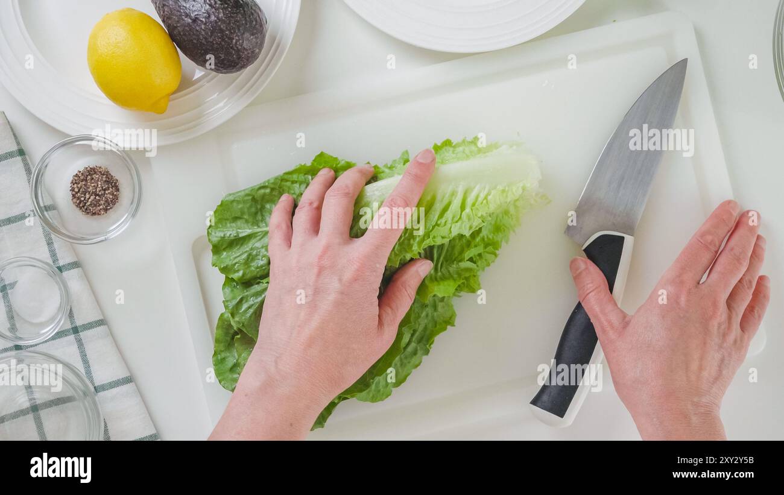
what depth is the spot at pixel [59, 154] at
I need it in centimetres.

64.3

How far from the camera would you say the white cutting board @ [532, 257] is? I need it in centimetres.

64.1

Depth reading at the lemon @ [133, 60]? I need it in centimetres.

57.5

